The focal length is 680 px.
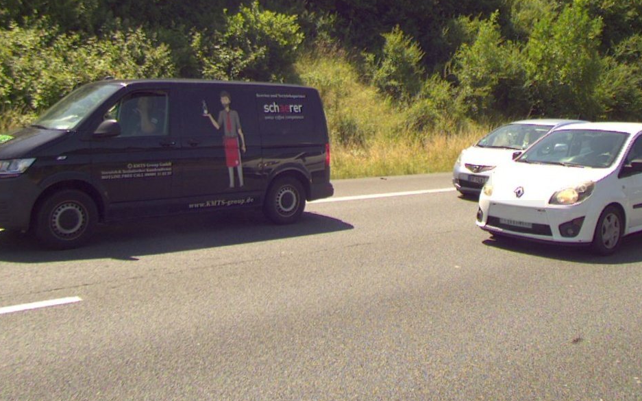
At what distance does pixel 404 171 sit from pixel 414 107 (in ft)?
22.0

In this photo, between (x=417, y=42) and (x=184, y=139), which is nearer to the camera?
(x=184, y=139)

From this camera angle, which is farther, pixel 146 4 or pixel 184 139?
pixel 146 4

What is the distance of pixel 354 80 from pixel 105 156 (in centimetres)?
1962

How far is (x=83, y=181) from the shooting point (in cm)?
792

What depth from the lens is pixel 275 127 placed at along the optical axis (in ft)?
30.5

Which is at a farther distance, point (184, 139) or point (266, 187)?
point (266, 187)

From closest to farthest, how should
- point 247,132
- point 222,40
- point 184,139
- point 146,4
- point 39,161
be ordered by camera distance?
point 39,161 < point 184,139 < point 247,132 < point 222,40 < point 146,4

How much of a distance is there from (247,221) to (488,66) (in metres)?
19.7

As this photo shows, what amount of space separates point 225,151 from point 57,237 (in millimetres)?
2243

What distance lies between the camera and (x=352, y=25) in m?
29.8

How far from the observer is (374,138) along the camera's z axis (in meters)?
22.6

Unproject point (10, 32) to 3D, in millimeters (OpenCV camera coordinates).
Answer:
(-8325, -4327, 18043)

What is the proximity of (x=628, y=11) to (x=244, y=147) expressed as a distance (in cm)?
3455

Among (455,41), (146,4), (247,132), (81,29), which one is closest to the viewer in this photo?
(247,132)

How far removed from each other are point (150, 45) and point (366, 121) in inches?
280

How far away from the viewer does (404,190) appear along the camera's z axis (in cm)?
1372

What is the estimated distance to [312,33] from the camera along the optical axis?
28.9 metres

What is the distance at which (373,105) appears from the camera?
2428cm

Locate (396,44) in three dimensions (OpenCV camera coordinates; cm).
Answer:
(297, -591, 2635)

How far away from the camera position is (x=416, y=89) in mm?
26097

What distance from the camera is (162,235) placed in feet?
27.9

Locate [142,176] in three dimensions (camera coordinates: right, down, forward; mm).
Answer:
(-2110, -282, 8134)
